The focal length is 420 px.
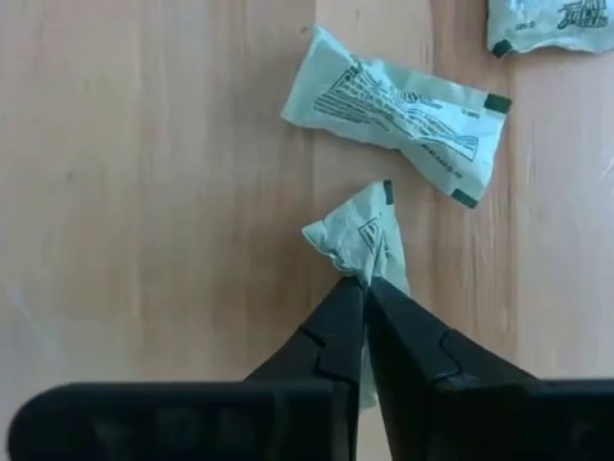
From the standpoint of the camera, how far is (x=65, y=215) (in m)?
0.107

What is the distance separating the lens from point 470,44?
111 millimetres

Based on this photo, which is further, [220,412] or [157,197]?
[157,197]

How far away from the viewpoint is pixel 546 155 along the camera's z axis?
11.3 centimetres

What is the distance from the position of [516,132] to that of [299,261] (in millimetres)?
70

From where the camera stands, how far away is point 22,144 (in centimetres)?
10.6

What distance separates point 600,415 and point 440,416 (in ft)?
0.072

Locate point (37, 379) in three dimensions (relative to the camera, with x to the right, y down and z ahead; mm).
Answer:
(-67, 37, 108)

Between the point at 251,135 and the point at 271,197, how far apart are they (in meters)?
0.017

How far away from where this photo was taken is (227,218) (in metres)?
0.109

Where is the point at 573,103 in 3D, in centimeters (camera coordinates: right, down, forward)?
(7.6, -3.6, 11.3)

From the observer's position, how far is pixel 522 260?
0.373 ft

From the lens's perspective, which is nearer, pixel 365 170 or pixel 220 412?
pixel 220 412

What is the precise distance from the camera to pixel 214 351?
11.0 centimetres

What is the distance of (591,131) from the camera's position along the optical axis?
0.114 metres

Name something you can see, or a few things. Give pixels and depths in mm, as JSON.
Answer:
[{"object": "flat sachet", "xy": [399, 109], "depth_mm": 100}]

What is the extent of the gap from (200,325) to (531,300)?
0.091 meters
